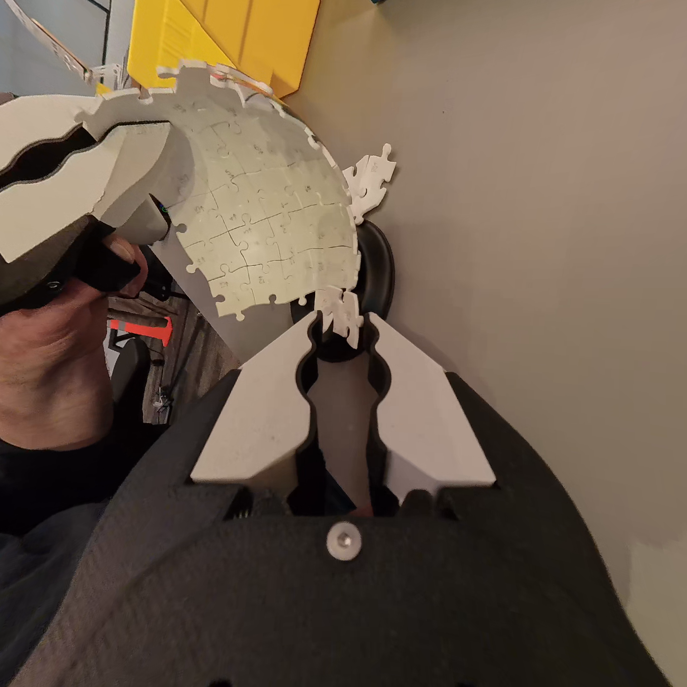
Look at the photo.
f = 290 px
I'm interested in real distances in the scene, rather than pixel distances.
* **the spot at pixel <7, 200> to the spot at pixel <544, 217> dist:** 218 mm.
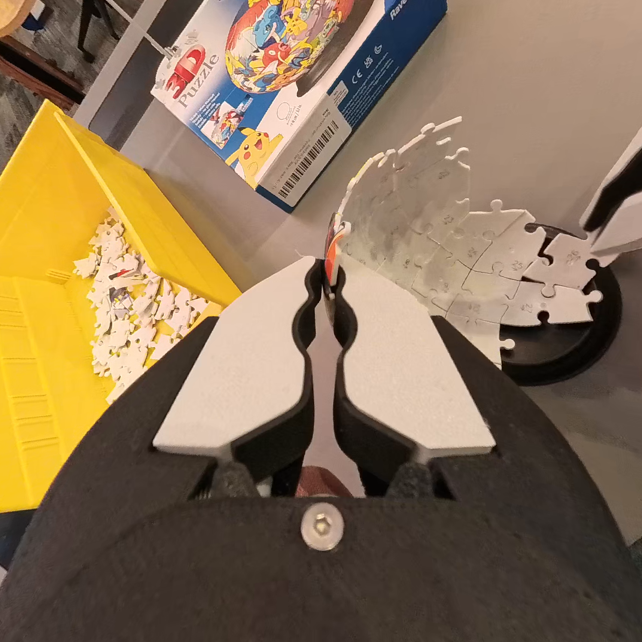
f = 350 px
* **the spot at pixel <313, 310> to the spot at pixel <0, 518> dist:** 577 mm.
